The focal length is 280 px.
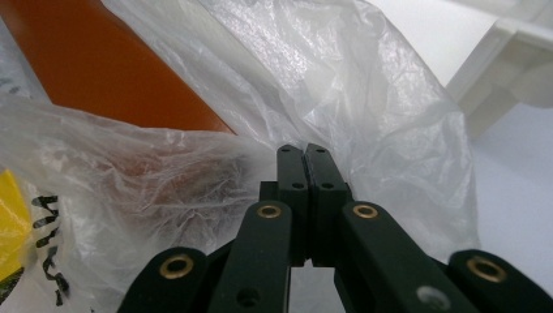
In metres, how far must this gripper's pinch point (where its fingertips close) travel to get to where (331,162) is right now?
0.020

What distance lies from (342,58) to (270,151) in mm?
75

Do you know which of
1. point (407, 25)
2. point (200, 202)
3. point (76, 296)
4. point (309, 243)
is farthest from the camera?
point (407, 25)

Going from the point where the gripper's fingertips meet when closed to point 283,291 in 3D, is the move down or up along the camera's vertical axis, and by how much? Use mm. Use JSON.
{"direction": "down", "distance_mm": 17}

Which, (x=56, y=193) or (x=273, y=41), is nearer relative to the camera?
(x=56, y=193)

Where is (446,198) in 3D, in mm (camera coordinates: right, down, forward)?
(80, 20, 131)

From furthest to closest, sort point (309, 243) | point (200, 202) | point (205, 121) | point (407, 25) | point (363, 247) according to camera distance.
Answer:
point (407, 25) → point (205, 121) → point (200, 202) → point (309, 243) → point (363, 247)

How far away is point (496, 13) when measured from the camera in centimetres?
22.4

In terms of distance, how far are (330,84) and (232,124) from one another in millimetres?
61

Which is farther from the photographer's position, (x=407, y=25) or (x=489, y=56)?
(x=407, y=25)

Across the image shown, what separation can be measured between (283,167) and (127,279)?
0.245ft

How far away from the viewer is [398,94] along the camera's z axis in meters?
0.157

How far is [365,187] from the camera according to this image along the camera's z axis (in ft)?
0.426

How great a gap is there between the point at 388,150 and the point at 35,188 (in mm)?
166

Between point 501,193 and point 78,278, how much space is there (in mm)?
197

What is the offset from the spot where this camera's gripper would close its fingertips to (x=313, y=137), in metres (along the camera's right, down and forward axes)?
(0.011, -0.016, 0.035)

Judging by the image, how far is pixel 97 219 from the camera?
12.2 cm

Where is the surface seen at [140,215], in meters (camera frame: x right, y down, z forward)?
(-0.062, 0.027, 0.129)

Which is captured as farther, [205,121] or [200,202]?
[205,121]

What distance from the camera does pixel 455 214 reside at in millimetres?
127

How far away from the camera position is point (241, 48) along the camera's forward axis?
0.564 feet

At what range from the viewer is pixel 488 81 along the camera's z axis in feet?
0.358

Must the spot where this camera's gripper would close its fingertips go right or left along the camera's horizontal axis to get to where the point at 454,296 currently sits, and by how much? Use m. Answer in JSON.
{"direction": "right", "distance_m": 0.021}

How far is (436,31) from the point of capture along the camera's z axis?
21.5 centimetres

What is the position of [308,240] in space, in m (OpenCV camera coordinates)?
(0.010, 0.025, 0.084)

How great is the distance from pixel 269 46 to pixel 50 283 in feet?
0.520

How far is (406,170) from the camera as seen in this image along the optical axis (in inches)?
5.35
